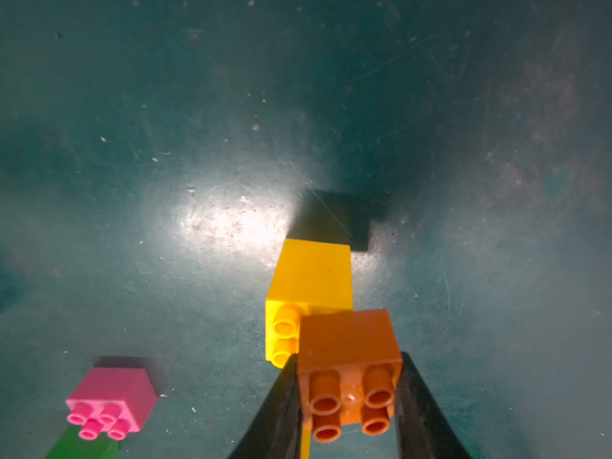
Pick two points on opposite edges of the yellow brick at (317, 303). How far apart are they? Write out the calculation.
Real span: about 3.1 cm
Edge pixels: (265, 303), (352, 303)
Apparent span = 352 - 265 = 87 px
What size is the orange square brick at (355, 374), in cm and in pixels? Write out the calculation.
Real span: about 2.8 cm
Edge pixels: (298, 381), (400, 370)
Apparent span = sqrt((400 - 298)^2 + (381 - 370)^2) = 103 px
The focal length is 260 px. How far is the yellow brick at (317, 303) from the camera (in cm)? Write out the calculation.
Distance from the camera = focal length * real span / apparent span = 260 * 3.1 / 87 = 9.3 cm
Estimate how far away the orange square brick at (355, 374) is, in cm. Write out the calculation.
Distance from the camera = focal length * real span / apparent span = 260 * 2.8 / 103 = 7.1 cm
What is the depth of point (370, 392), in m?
0.070
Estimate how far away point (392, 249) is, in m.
0.130
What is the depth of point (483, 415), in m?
0.199
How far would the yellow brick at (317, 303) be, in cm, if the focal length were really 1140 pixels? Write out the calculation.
Distance from the camera = focal length * real span / apparent span = 1140 * 3.1 / 87 = 40.6 cm
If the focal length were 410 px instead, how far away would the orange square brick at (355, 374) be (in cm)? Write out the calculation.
Distance from the camera = focal length * real span / apparent span = 410 * 2.8 / 103 = 11.1 cm
